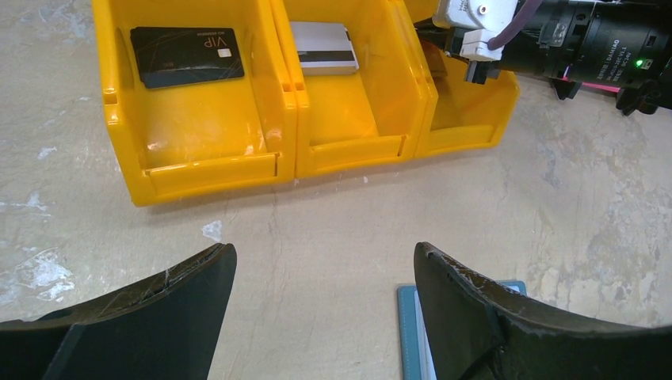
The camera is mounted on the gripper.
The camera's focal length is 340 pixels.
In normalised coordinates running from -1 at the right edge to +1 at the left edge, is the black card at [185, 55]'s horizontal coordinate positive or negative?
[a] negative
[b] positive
[b] positive
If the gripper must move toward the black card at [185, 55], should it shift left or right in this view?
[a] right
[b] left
[b] left
